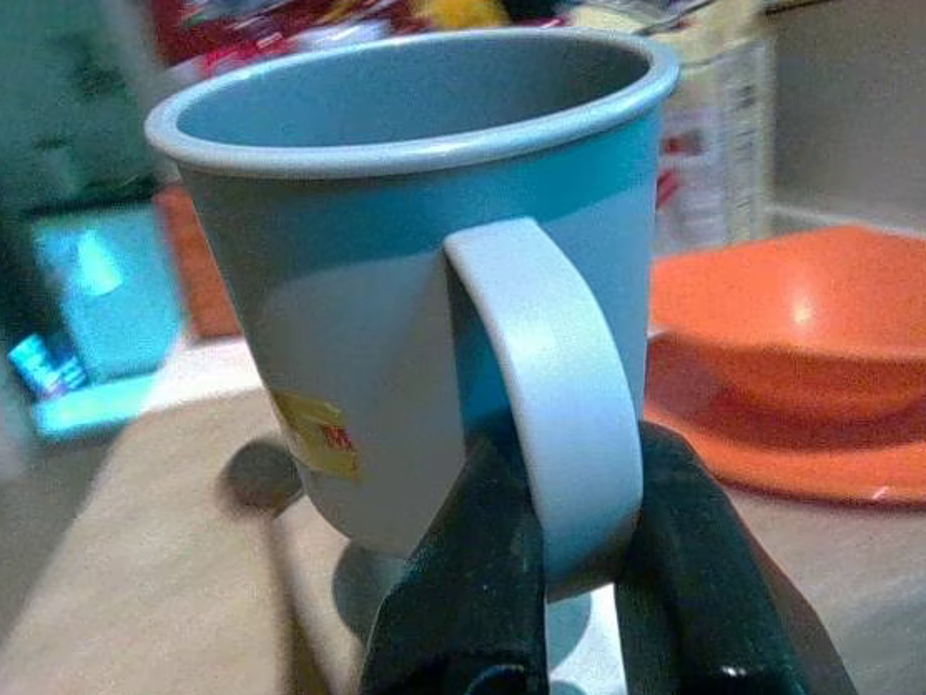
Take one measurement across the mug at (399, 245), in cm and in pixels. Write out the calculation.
Physical size ≈ 11.4 cm
Edge pixels: (373, 550), (417, 36)
Size in the image = √((417 − 373)² + (550 − 36)²) = 516 px
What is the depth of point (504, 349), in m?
0.07
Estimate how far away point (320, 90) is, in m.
0.15
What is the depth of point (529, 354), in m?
0.07
